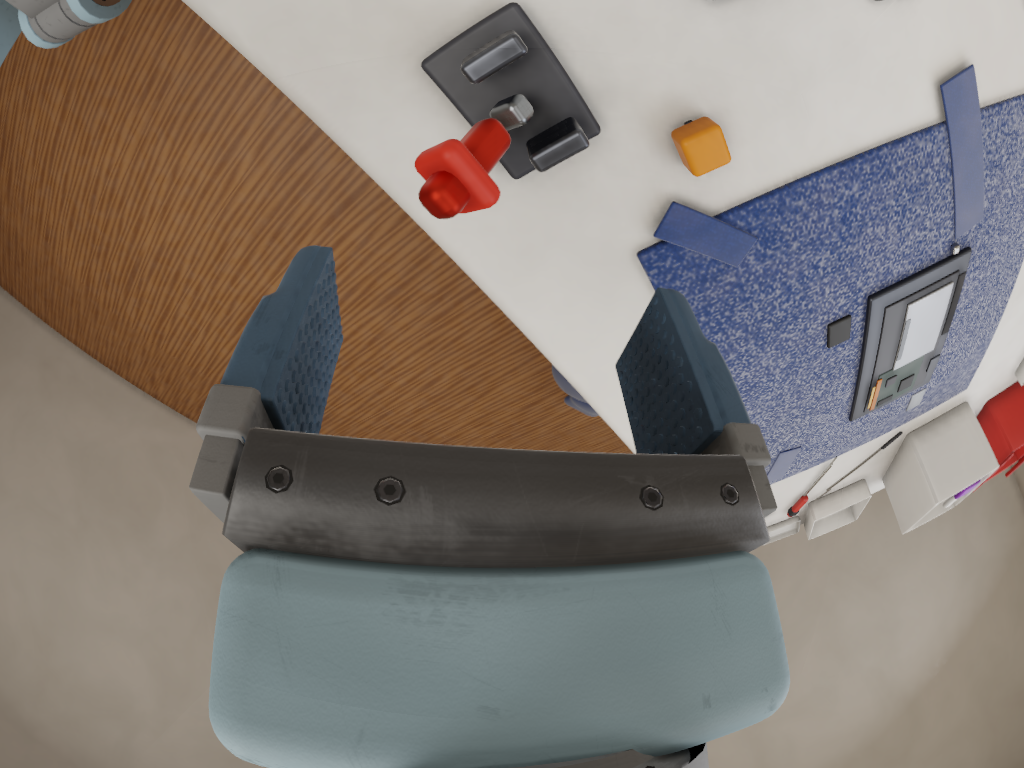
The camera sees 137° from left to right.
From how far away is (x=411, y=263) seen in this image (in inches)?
45.16

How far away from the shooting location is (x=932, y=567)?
110.9 centimetres

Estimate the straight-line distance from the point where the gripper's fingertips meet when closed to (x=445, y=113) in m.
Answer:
0.151

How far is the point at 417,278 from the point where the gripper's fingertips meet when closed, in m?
1.130

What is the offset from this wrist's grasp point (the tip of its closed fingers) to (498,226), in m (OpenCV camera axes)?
(-0.003, -0.081, 0.138)

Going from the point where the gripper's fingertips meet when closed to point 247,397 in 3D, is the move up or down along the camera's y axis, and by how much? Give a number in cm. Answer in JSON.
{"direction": "down", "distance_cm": 2.5}

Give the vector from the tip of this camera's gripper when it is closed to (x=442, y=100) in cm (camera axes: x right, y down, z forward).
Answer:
(-3.2, -13.3, 6.8)

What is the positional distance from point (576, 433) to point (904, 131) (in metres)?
1.780

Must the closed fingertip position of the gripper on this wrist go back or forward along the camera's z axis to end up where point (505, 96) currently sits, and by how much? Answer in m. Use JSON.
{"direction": "forward", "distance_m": 0.059}

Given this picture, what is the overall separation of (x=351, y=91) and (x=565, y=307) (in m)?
0.217

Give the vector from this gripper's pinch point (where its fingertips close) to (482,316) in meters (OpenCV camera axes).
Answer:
(-0.086, -0.188, 1.196)

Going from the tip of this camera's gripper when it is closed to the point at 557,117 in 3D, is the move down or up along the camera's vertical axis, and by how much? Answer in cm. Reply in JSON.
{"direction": "up", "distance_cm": 12.1}

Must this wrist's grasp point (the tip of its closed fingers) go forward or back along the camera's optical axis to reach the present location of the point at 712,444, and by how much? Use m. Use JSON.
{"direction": "back", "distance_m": 0.033}

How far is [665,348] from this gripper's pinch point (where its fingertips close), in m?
0.053

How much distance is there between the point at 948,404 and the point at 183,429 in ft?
8.829

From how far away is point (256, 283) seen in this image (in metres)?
1.139

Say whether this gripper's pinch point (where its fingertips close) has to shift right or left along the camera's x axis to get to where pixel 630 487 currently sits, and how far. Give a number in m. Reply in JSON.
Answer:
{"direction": "right", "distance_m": 0.026}

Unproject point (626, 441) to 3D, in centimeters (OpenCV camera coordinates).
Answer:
(13.9, 7.0, 50.3)

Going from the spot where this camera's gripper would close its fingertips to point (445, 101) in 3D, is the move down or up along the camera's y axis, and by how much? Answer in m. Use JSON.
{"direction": "up", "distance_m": 0.133}

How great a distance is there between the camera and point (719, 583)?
0.197 ft
